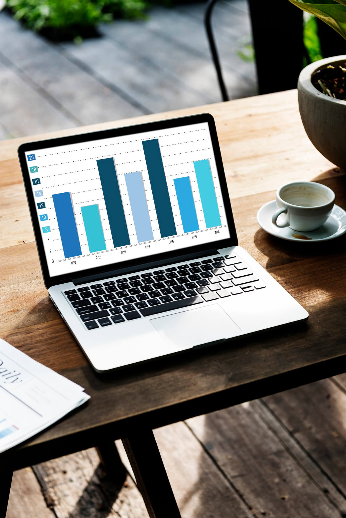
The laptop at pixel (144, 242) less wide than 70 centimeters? yes
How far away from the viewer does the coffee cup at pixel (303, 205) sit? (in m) 1.307 meters
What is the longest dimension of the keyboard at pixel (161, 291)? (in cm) 25.7 centimeters
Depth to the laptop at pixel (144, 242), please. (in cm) 120.6 centimeters
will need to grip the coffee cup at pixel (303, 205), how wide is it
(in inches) 3.1 inches
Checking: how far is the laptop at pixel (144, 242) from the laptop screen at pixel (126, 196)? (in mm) 72 millimeters
